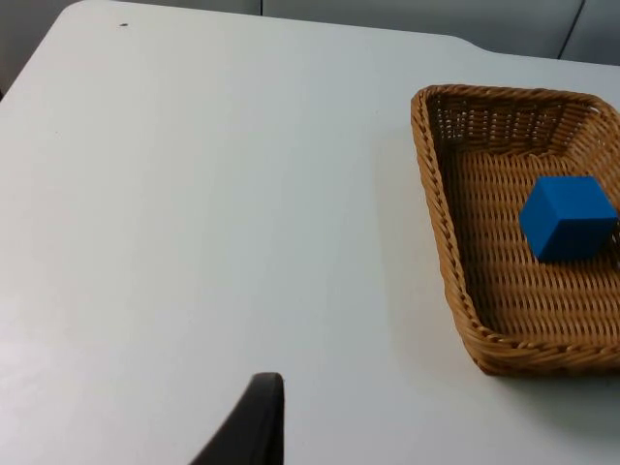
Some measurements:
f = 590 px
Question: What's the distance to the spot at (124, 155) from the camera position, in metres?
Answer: ~0.572 metres

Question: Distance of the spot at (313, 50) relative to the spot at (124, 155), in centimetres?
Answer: ~27.7 centimetres

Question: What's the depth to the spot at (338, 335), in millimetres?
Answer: ~459 millimetres

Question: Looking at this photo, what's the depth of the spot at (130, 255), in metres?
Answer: ~0.495 metres

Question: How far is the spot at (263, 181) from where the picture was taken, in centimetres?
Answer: ~56.4 centimetres

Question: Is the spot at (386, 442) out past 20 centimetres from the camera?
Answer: yes

